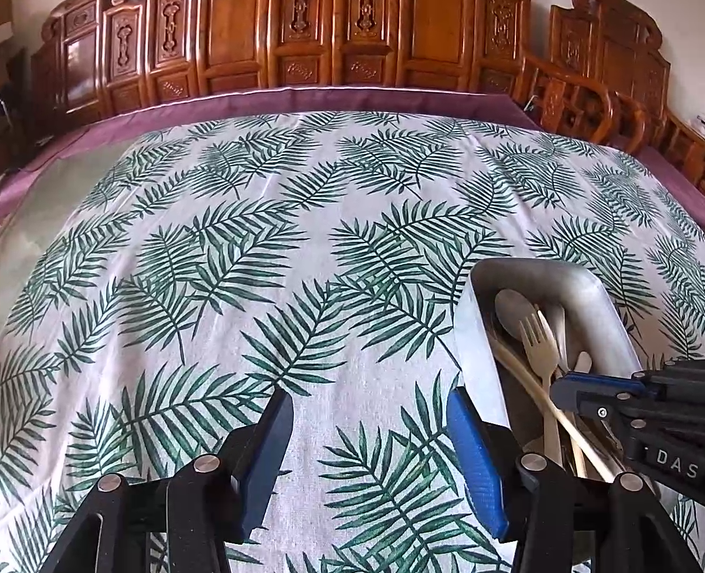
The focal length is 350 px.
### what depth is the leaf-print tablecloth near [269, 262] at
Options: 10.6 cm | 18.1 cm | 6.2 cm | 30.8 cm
30.8 cm

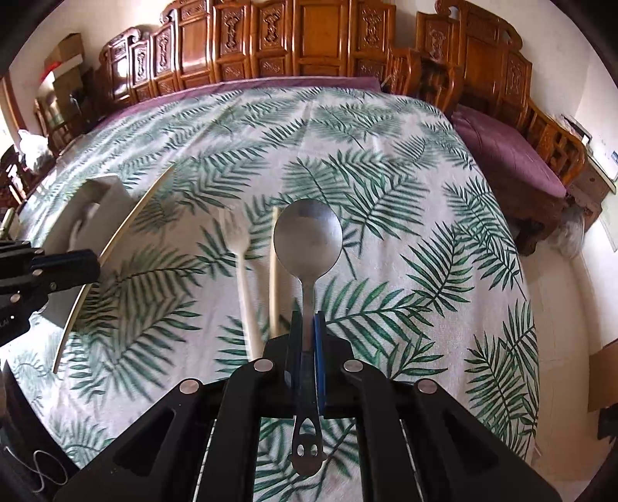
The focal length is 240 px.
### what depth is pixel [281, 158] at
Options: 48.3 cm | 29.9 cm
29.9 cm

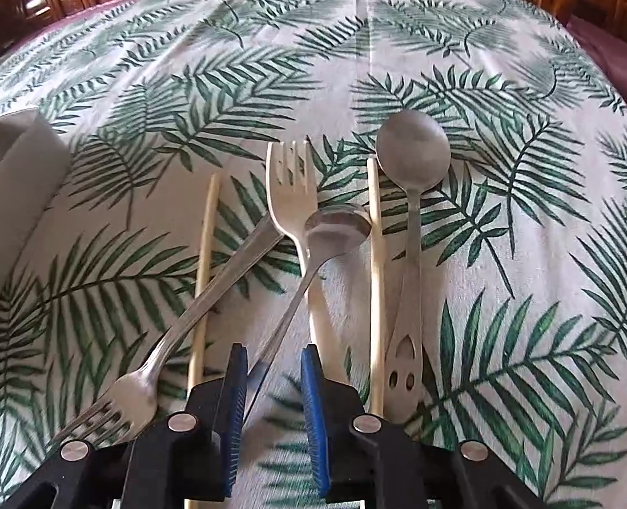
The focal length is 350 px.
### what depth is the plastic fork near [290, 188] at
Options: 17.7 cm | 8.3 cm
17.7 cm

